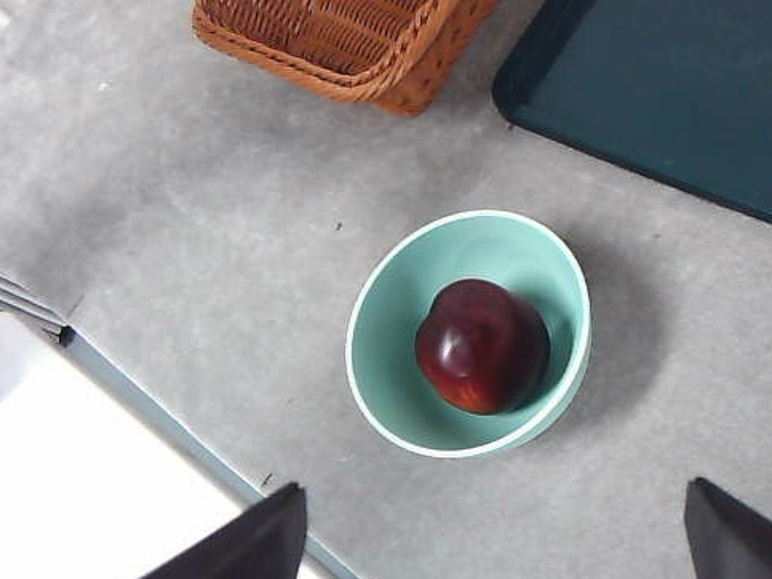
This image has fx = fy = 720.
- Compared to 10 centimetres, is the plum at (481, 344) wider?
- No
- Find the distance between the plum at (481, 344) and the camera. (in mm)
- ~320 millimetres
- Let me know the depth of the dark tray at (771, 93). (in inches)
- ~14.6 inches
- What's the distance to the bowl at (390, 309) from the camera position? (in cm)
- ~37.4 centimetres
